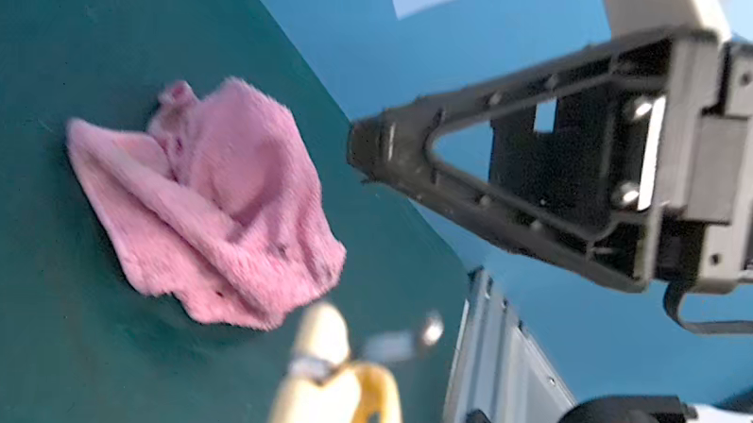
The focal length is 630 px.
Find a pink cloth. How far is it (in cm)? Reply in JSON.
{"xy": [202, 191], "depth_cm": 33.0}
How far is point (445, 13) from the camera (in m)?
0.579
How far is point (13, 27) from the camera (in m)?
0.318
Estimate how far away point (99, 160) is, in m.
0.301
